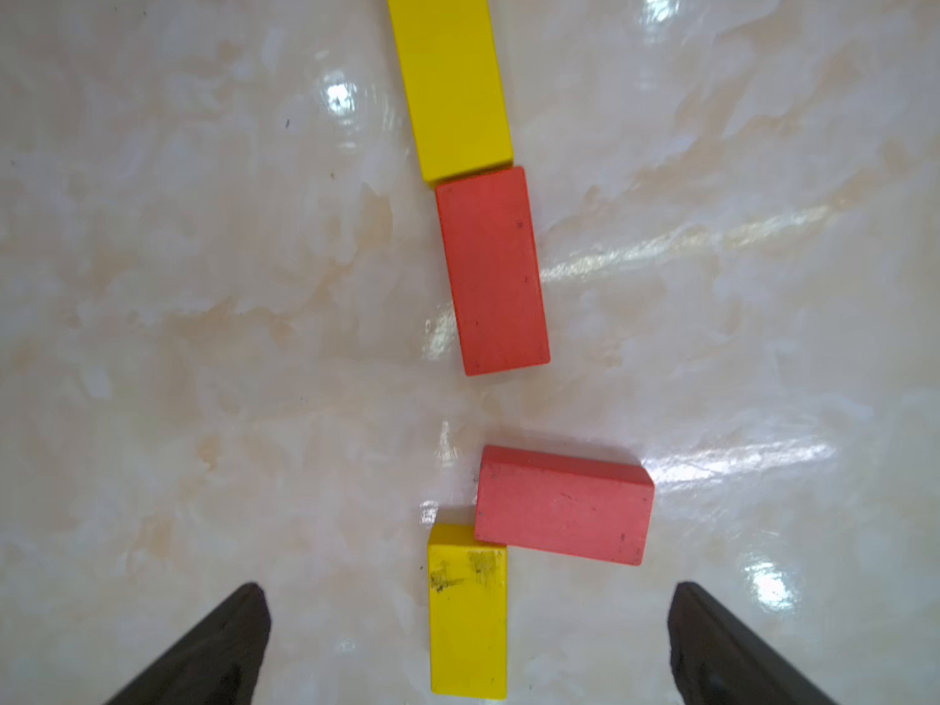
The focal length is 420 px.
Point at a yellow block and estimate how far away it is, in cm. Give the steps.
Position in the image: (469, 566)
Opposite edges: (467, 526), (467, 696)
Size in the image = 696 - 526 = 170 px
True size ≈ 6.8 cm
Depth = focal length × true size / size in the image = 420 × 6.8 / 170 = 16.8 cm
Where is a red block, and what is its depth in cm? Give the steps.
Position in the image: (569, 505)
Opposite edges: (478, 493), (649, 517)
Size in the image = √((649 - 478)² + (517 - 493)²) = 173 px
True size ≈ 6.0 cm
Depth = focal length × true size / size in the image = 420 × 6.0 / 173 = 14.6 cm
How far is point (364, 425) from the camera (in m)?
0.17
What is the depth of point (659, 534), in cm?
16.8
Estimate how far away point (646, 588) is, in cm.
17.2
